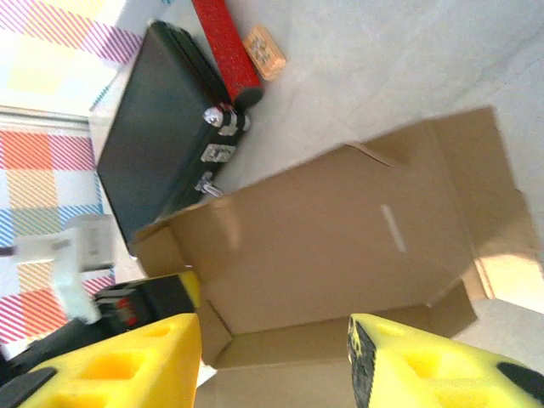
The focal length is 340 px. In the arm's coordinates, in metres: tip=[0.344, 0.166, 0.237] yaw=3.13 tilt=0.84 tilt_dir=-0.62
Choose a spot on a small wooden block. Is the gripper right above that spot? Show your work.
Small wooden block: pixel (267, 57)
Where the gripper would land: (457, 249)
Offset right in the image ≈ -0.192 m
Offset up in the image ≈ 0.195 m
Image right, in the arm's axes = (cos(yaw), sin(yaw)) = (cos(3.13), sin(3.13)) = (-1.000, 0.012)
Image up, in the arm's axes = (-sin(yaw), cos(yaw)) = (-0.012, -1.000)
Move = offset right * image right + offset up * image up = -0.192 * (-1.000, 0.012) + 0.195 * (-0.012, -1.000) = (0.190, -0.197) m
Target = tip + move = (0.344, 0.166) + (0.190, -0.197) = (0.534, -0.031) m
Length of the move = sqrt(0.190^2 + (-0.197)^2) = 0.274 m
Lined up (within 0.02 m)? 0.274 >= 0.02, so no
